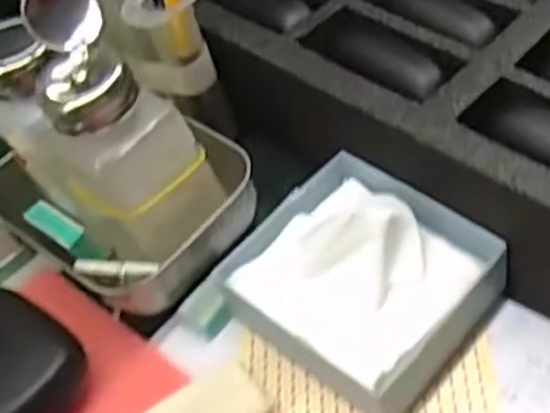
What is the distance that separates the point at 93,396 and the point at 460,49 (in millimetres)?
252

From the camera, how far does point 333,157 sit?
0.423 metres

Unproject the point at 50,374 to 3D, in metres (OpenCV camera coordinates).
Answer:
(-0.099, 0.076, 0.383)

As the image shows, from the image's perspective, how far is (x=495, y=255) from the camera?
0.364 m

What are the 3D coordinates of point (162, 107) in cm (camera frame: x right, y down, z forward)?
(-5.1, -4.7, 37.9)

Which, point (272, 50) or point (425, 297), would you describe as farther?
point (272, 50)

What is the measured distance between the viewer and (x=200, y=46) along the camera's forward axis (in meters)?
0.435

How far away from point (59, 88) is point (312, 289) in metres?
0.146

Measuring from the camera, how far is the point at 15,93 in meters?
0.396

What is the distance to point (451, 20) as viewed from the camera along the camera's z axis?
16.93 inches

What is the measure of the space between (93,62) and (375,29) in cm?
15.3

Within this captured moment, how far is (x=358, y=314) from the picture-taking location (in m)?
0.371

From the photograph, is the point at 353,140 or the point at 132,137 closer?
the point at 132,137

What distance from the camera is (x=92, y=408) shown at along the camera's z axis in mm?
390

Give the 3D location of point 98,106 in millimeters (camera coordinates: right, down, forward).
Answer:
(-75, -45, 361)

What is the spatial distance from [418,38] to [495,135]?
0.085m

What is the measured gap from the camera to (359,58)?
417mm

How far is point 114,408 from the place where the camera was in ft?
1.281

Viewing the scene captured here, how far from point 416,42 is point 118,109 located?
0.532ft

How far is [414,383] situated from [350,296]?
2.02 inches
